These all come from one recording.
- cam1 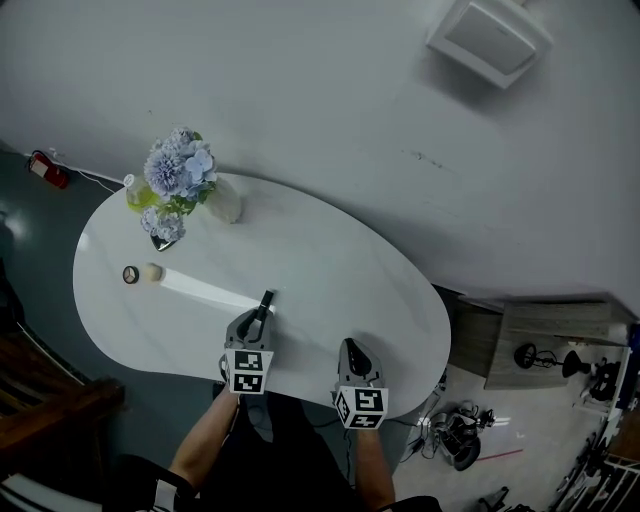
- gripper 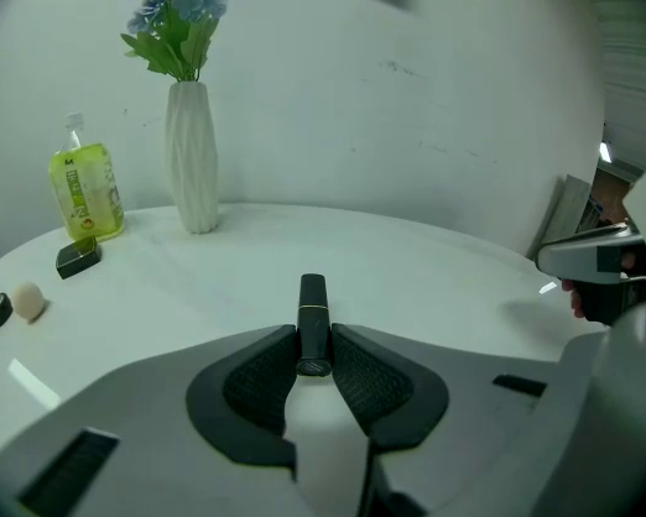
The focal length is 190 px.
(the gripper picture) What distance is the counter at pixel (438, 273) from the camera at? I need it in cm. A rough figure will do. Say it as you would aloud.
Twenty-four centimetres
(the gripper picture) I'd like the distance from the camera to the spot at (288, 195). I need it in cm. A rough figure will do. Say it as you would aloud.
Thirty-eight centimetres
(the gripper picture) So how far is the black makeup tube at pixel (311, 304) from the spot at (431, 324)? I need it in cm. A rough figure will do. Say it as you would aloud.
Thirteen centimetres
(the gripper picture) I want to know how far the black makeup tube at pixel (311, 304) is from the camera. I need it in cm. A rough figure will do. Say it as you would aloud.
Thirteen centimetres
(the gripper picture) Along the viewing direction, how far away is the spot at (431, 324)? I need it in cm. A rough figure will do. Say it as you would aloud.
Seventeen centimetres
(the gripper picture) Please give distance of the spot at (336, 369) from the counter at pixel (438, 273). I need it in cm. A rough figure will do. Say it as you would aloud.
Twenty-one centimetres
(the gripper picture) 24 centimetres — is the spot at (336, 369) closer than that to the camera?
Yes
